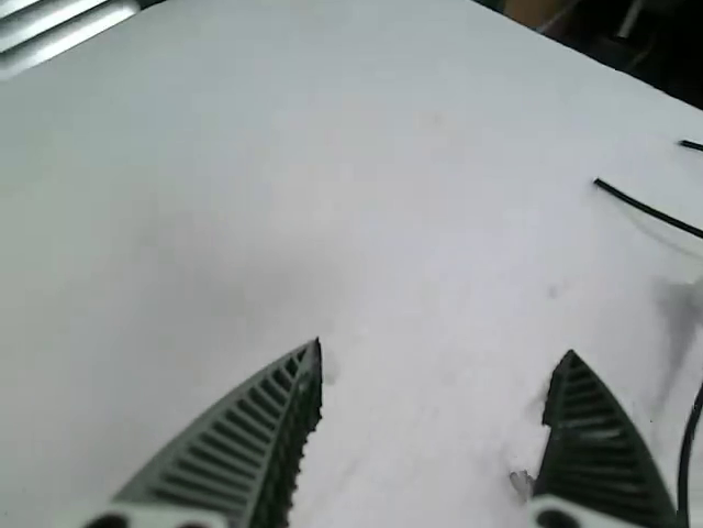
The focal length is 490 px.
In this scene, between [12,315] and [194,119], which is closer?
[12,315]

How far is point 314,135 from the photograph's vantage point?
0.366 m

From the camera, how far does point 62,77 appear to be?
395 millimetres

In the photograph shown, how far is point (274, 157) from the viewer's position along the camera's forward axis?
13.92 inches

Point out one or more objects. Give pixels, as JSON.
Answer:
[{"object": "black wire", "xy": [648, 209]}]

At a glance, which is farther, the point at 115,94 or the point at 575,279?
the point at 115,94

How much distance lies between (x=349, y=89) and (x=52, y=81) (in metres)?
0.236

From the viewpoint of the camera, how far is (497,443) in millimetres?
257

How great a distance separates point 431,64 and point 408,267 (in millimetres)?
197

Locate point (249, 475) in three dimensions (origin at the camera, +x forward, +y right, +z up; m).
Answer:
(0.085, -0.017, -0.036)

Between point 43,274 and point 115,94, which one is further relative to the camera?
point 115,94

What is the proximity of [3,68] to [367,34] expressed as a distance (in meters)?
0.310

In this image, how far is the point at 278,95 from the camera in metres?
0.388

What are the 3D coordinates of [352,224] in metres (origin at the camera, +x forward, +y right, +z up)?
(0.324, 0.000, 0.027)

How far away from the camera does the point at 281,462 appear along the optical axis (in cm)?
9.3

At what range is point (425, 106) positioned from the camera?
383mm

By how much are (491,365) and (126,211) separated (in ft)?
0.818

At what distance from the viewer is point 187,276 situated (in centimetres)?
30.4
